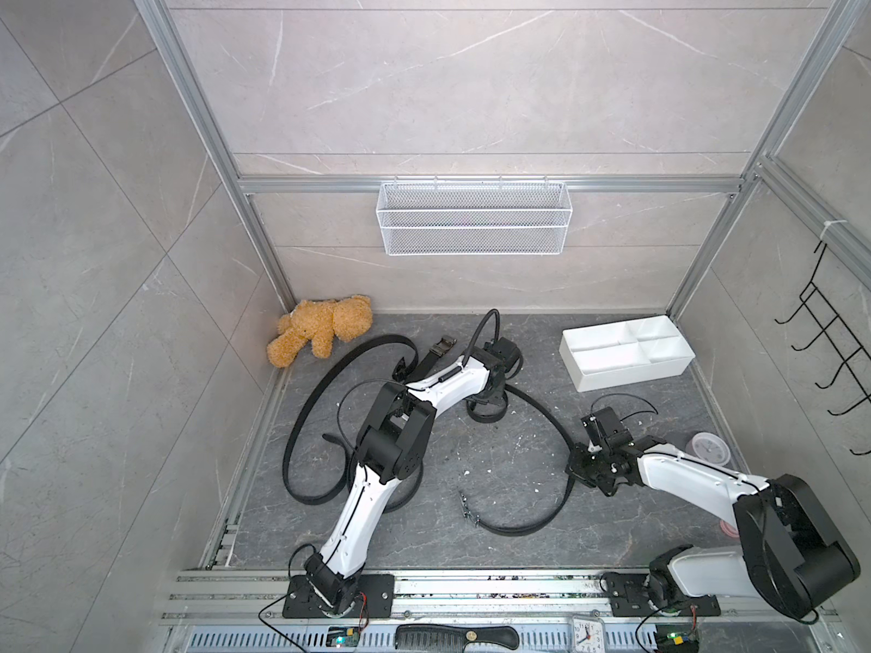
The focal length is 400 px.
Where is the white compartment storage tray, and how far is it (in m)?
(602, 356), 1.080 m
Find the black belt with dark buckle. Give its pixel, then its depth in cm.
(410, 371), 107.3 cm
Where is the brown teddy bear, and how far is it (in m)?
(345, 319), 1.081 m
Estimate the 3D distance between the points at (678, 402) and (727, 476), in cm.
56.8
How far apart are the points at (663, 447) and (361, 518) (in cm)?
49.0
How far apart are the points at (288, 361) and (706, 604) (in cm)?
110.7
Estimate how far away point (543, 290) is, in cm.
120.7
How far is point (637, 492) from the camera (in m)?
0.88
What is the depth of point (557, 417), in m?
1.00
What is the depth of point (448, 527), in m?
0.84
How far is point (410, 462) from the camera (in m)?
0.59
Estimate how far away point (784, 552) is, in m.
0.43
